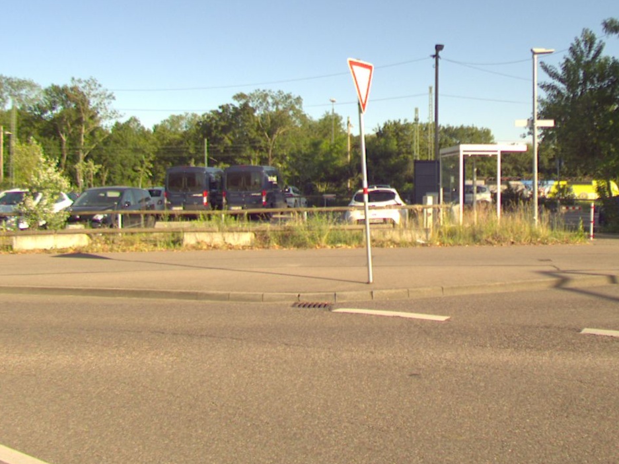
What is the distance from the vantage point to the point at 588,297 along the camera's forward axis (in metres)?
8.74

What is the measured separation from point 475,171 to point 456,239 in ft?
18.8

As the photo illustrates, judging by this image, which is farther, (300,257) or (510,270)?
(300,257)

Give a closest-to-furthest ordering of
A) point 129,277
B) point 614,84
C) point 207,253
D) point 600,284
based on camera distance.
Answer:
1. point 600,284
2. point 129,277
3. point 207,253
4. point 614,84

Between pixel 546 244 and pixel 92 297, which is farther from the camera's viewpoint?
pixel 546 244

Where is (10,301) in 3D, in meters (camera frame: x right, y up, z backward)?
(-4.44, -0.99, -10.28)

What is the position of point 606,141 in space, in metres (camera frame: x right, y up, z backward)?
(9.02, 2.65, -19.26)

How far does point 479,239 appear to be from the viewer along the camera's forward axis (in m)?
14.4

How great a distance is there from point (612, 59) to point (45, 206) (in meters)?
16.4

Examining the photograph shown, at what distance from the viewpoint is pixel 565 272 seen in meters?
10.4

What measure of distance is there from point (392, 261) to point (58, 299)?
5.81m

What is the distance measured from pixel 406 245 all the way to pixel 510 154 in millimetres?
6155

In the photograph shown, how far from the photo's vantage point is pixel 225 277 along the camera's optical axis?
11246 mm

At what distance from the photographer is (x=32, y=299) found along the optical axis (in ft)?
33.9

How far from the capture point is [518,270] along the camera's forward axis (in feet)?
35.5

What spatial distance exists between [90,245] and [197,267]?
16.6 ft

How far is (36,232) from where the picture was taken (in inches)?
733

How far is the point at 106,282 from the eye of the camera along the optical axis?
37.0 ft

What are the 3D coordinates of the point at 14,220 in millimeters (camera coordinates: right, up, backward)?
(-8741, 348, -20343)

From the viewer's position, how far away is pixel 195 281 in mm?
10842

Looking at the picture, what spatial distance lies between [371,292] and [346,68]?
3045 mm

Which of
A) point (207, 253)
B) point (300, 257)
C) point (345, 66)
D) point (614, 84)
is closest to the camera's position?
point (345, 66)

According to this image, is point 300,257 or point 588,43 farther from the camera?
point 588,43
